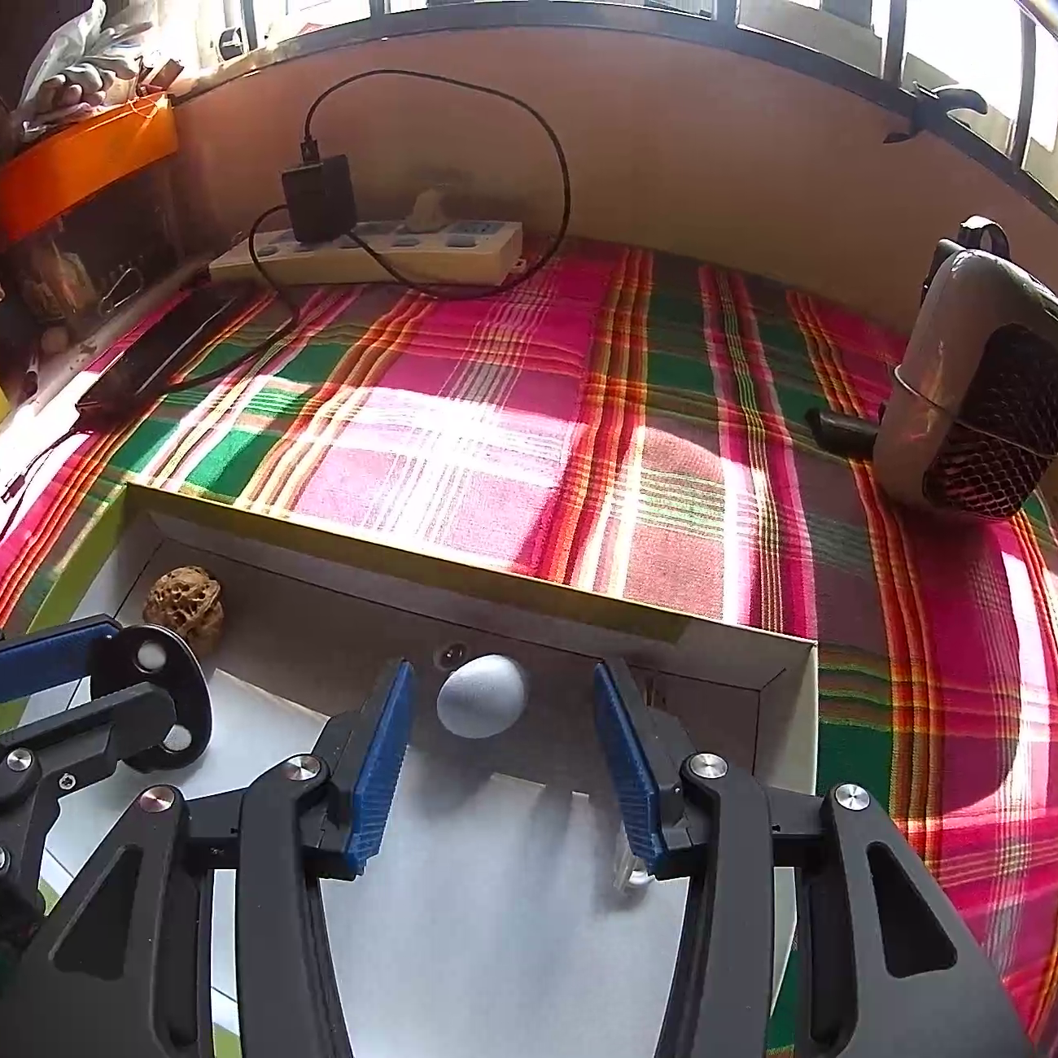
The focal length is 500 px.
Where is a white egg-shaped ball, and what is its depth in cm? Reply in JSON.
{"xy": [483, 697], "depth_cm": 12.3}
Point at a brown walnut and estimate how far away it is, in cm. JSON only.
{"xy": [185, 603], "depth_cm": 13.6}
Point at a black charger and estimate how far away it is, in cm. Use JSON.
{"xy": [321, 201], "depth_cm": 29.3}
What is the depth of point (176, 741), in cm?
12.5
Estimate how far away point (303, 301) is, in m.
0.306
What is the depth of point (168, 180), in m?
0.335
